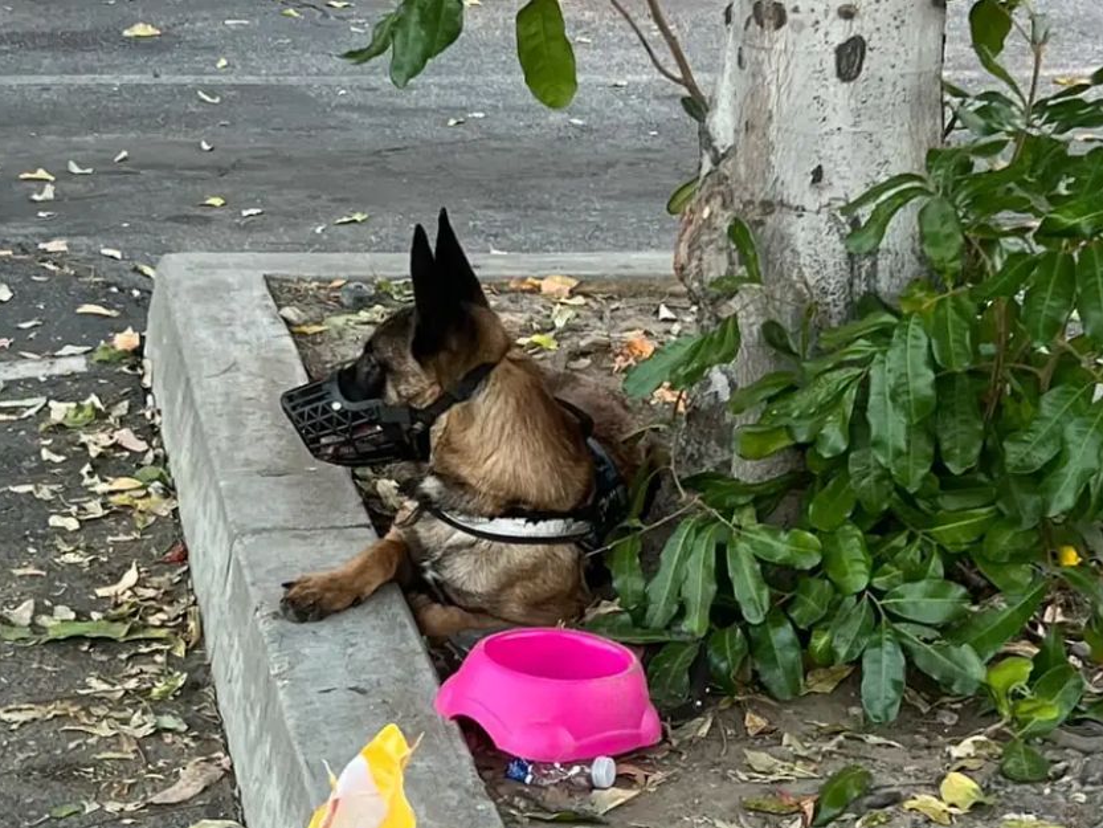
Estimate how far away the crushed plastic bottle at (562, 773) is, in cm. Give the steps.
Edge pixels: (506, 773), (618, 773)
Real size ≈ 21.6 cm
Size in pixels = 618 - 506 = 112 px
Focal length ≈ 2020 px
Distance = focal length · real size / size in pixels = 2020 · 21.6 / 112 = 389.6 cm
